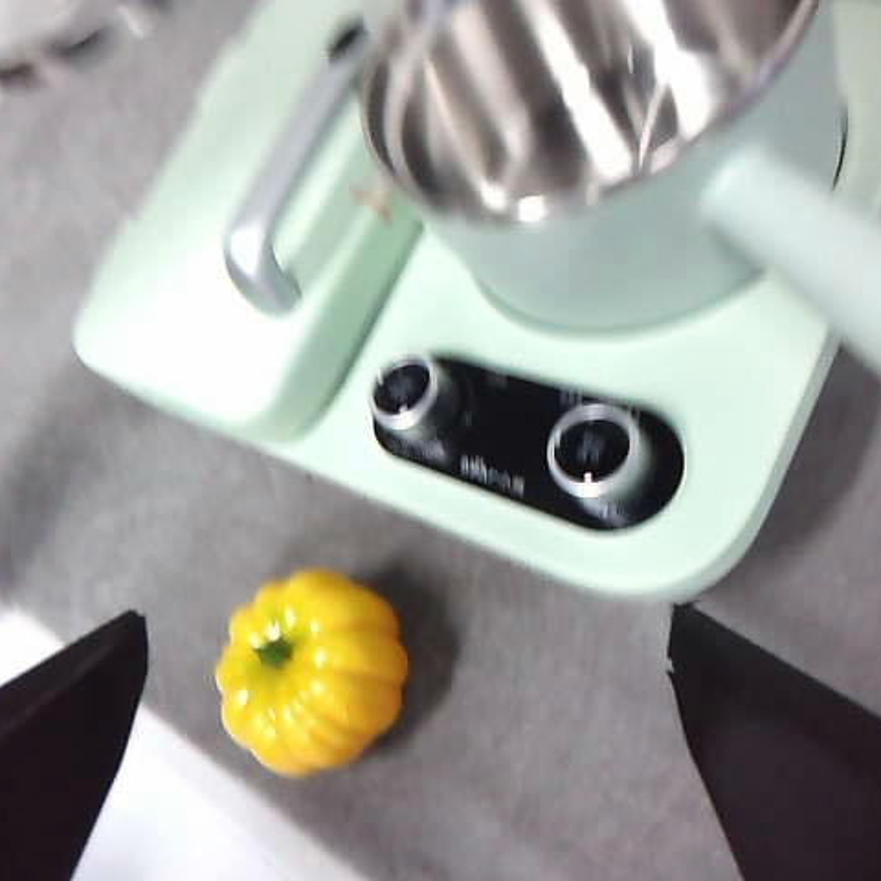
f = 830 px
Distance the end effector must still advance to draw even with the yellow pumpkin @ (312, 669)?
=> Close to 17 centimetres.
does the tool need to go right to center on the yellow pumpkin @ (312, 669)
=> No
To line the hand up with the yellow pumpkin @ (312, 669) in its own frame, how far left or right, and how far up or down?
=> You'd move 4 centimetres to the left and 13 centimetres down.
